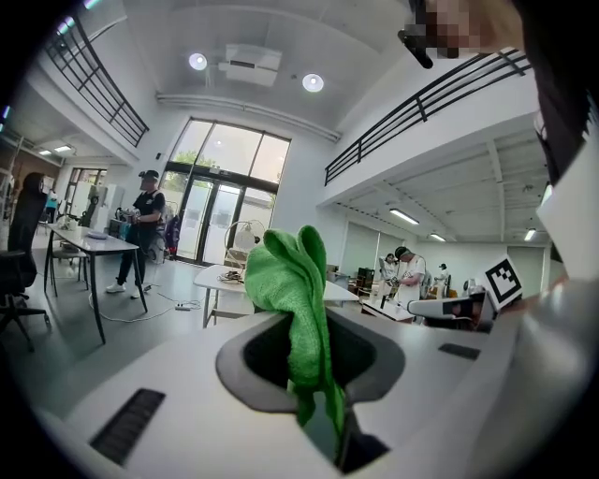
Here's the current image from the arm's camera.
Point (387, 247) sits 530 centimeters from the camera.
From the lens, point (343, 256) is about 455 centimeters away.
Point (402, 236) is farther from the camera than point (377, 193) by 244 centimeters.
